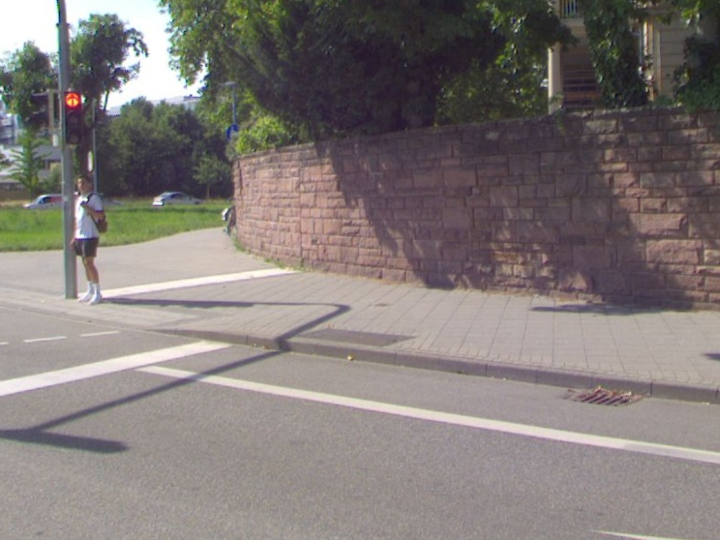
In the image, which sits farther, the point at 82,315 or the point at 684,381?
the point at 82,315

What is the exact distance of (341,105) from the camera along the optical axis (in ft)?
49.5

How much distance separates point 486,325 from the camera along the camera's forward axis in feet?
35.4

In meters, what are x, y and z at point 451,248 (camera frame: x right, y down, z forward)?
(1.37, -0.32, 14.30)

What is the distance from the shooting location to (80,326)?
12045 millimetres

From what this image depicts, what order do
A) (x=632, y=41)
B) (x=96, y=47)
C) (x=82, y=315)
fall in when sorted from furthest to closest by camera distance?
1. (x=96, y=47)
2. (x=82, y=315)
3. (x=632, y=41)

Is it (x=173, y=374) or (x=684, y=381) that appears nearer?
(x=684, y=381)

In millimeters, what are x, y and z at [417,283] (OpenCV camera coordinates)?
(890, 184, 14990)

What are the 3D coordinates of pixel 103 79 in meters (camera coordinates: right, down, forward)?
(-14.25, -10.12, 51.66)

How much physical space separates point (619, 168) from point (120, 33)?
4438cm

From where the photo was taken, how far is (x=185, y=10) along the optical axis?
40616 mm

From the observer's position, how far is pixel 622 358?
884 cm

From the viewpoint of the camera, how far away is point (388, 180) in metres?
15.5

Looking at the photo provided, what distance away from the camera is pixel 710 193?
11.0 m

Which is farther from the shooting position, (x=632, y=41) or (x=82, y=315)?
(x=82, y=315)

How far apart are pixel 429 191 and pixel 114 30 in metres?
41.7

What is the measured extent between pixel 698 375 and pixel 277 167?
12.9m

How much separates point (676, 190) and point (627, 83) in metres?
1.94

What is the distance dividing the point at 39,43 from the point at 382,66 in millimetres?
42856

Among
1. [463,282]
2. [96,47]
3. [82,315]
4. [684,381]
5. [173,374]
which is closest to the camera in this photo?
[684,381]

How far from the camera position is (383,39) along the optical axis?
16.5m

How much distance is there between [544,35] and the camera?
1602cm

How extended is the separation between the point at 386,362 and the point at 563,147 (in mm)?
4635
